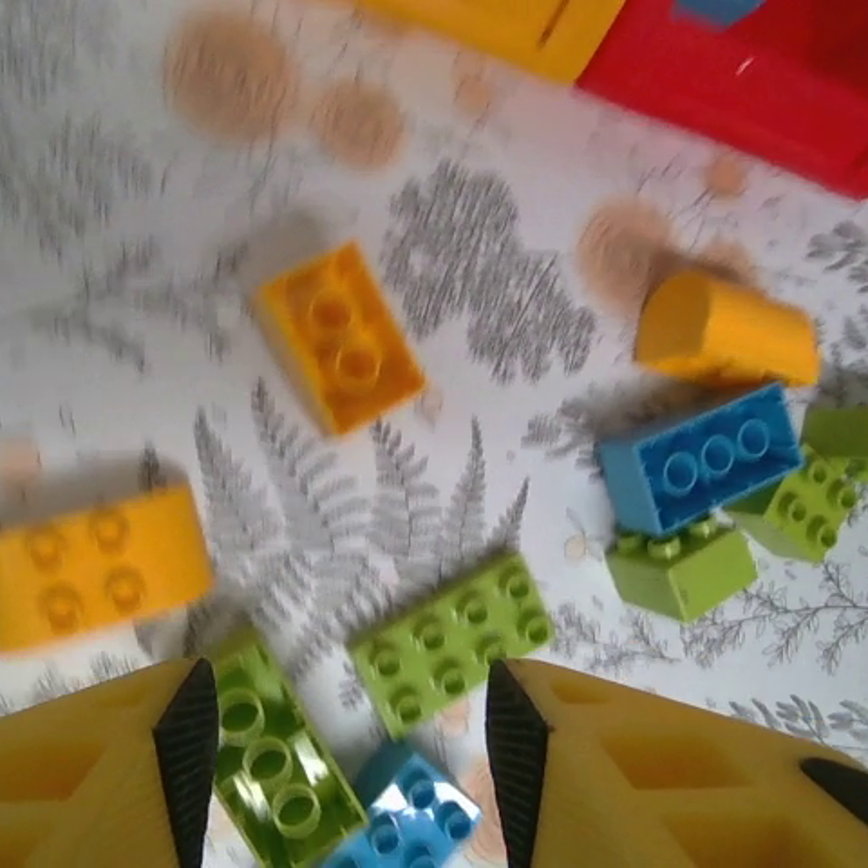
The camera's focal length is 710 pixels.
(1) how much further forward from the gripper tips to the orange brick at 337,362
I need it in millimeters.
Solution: 117
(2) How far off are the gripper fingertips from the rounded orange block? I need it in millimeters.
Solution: 111
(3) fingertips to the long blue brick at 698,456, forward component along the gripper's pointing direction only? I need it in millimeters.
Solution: 135
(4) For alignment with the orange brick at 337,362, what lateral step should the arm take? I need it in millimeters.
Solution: left 3
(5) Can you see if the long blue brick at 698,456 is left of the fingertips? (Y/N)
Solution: N.
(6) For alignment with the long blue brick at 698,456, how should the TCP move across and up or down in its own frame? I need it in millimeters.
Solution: right 116 and down 35
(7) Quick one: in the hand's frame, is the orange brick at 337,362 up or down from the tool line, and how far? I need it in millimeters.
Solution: up 4
